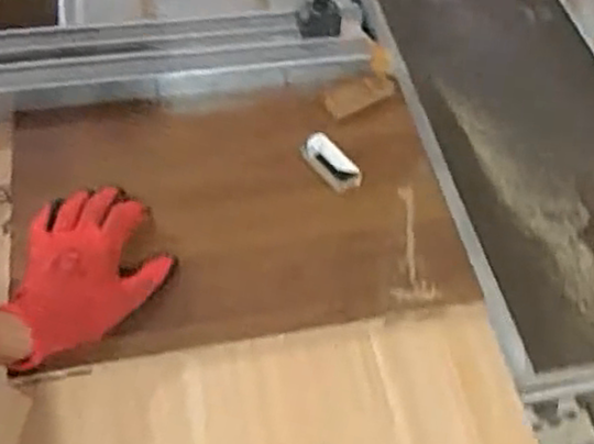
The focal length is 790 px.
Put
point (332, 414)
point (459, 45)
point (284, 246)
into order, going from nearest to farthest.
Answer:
point (332, 414) < point (284, 246) < point (459, 45)

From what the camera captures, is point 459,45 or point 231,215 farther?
point 459,45

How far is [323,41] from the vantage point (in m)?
0.926

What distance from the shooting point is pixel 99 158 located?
83.9 cm

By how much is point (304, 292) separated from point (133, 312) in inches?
6.16

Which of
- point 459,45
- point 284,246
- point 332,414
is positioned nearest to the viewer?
point 332,414

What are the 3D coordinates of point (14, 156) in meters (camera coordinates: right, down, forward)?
(-0.293, -0.068, 0.831)

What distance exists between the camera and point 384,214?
802 millimetres

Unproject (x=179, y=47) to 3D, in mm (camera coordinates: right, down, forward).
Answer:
(-134, -200, 905)

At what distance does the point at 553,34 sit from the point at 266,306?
0.600 meters

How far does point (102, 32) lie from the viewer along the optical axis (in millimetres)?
919

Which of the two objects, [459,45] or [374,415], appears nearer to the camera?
[374,415]

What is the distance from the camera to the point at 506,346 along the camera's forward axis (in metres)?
0.743

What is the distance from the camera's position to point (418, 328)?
726 millimetres

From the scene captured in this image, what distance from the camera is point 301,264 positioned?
76.4 centimetres

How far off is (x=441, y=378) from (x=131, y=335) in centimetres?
27.8

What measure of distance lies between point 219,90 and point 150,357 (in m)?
0.330

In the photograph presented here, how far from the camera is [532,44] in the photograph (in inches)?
41.60

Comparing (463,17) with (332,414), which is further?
(463,17)

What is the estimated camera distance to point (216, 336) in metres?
0.713

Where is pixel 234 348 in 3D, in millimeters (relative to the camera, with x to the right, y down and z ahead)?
(-55, 113, 709)

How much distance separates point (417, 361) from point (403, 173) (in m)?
0.225

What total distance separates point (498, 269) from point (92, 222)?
0.414 m
